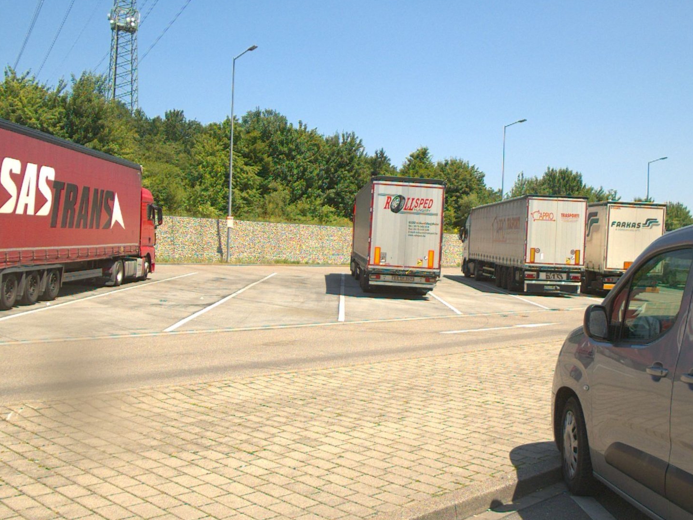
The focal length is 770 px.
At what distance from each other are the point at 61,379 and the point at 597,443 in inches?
258

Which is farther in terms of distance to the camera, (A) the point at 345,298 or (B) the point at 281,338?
(A) the point at 345,298

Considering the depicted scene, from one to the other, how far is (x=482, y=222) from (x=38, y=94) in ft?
85.5

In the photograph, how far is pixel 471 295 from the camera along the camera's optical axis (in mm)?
30189

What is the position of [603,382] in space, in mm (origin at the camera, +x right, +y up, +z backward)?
(1596, -725, -4782)

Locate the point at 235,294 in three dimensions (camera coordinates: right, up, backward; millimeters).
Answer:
(-3613, -1065, -25326)

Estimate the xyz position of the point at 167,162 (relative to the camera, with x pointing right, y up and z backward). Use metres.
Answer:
(-12.02, 6.29, -52.34)

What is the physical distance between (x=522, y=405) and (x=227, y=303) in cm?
1522

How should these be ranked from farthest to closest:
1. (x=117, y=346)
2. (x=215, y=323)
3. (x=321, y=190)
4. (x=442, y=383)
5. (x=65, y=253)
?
(x=321, y=190) → (x=65, y=253) → (x=215, y=323) → (x=117, y=346) → (x=442, y=383)

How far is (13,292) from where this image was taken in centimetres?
1795

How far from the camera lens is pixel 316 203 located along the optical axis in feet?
189

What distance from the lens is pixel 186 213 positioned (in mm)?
49773

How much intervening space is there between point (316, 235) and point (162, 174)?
37.5ft

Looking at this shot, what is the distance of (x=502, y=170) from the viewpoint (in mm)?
68920

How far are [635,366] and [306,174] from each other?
2117 inches

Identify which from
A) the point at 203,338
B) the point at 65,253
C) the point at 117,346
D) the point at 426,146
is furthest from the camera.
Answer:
the point at 426,146

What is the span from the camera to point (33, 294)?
19.1m

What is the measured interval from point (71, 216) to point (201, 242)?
26358 mm

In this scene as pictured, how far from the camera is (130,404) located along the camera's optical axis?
710 centimetres

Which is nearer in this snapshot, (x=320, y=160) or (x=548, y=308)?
(x=548, y=308)

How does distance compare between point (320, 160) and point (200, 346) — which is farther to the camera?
point (320, 160)

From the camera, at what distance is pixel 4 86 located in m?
44.0

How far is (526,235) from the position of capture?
31.6m
